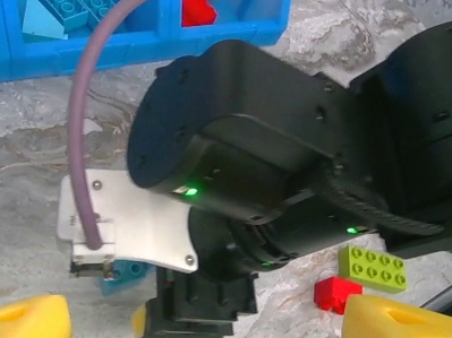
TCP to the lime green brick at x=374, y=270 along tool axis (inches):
10.8
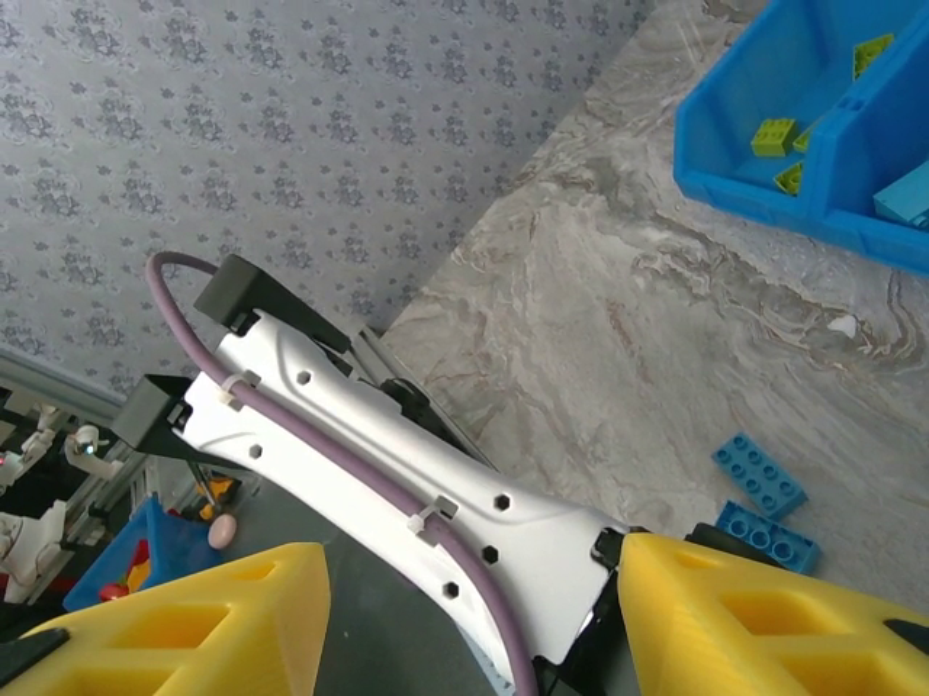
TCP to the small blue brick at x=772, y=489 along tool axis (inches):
10.2
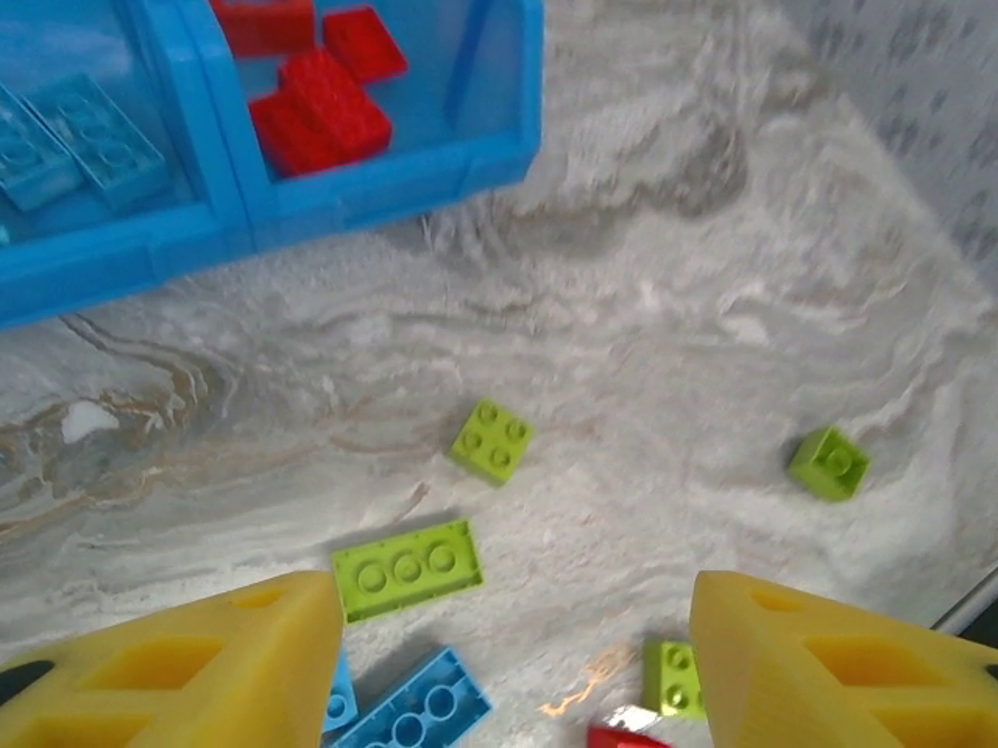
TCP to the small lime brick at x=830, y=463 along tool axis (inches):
8.7
